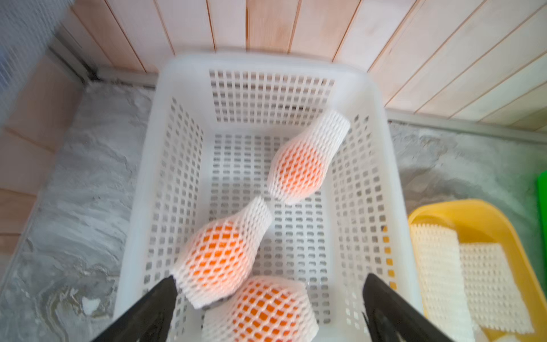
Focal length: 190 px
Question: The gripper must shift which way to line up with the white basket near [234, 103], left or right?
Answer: Left

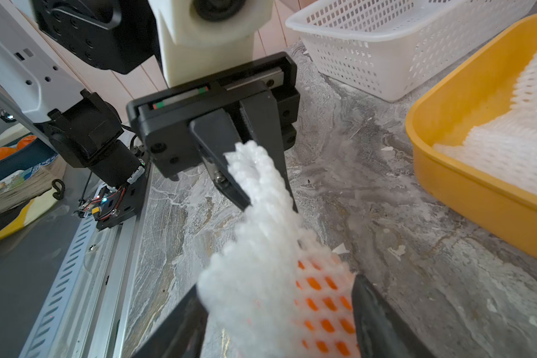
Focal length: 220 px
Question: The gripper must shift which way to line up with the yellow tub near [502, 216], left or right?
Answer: Right

